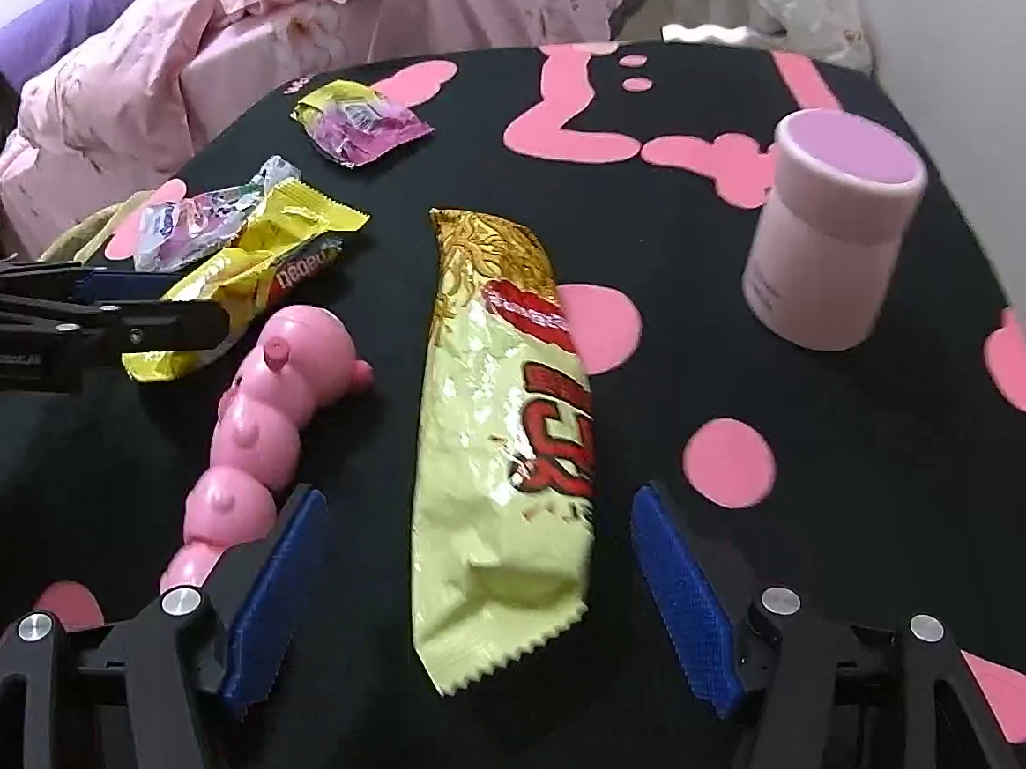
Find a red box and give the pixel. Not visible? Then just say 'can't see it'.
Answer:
can't see it
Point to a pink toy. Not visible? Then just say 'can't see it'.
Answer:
[264, 432]
